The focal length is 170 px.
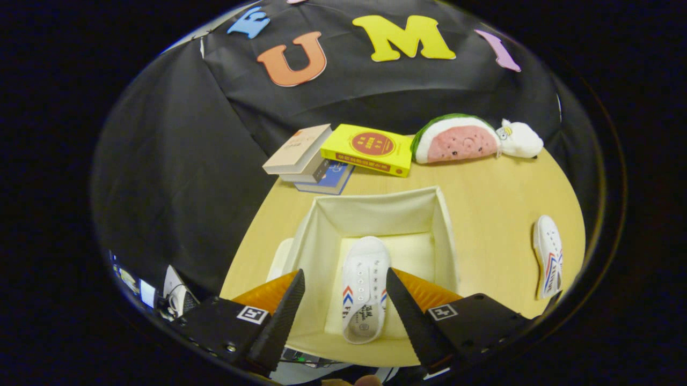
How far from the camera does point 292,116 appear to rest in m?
0.710

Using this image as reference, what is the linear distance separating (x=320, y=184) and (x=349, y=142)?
16.9 centimetres

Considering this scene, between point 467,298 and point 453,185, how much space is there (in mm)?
405

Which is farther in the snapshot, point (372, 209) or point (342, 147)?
point (342, 147)

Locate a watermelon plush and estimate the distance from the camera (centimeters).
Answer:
[456,140], 38.6 centimeters

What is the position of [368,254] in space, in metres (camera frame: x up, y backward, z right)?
(-0.120, -0.292, 0.036)

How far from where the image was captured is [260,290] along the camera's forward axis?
97mm

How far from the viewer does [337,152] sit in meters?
0.479

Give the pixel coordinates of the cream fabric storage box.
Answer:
(440, 225)

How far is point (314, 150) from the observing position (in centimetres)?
51.2

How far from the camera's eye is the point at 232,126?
26.38 inches

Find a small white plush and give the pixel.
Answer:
[519, 140]

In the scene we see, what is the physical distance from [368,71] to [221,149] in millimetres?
785

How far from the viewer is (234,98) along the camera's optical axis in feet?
1.969

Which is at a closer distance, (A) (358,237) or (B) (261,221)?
(A) (358,237)

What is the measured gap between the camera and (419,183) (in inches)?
17.36

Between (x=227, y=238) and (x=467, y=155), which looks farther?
(x=227, y=238)

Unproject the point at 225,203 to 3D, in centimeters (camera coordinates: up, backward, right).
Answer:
(-4.4, -71.0, -62.2)

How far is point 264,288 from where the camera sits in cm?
10.2

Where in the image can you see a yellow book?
(370, 148)

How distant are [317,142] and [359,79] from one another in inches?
14.60
